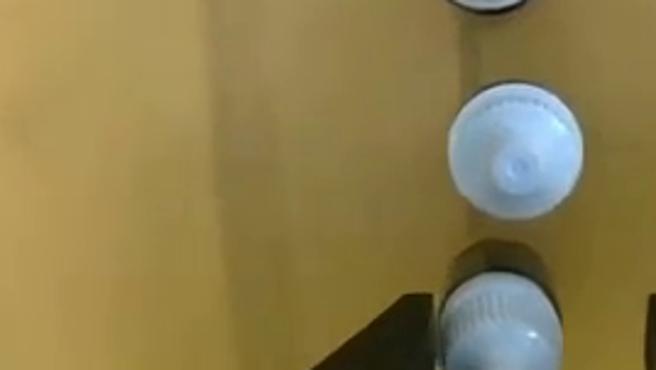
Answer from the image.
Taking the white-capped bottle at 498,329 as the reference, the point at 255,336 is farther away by 2.0 in.
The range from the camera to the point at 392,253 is 5.6 in.
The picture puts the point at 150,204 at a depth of 5.9 in.
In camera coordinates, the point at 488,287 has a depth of 4.1 in.
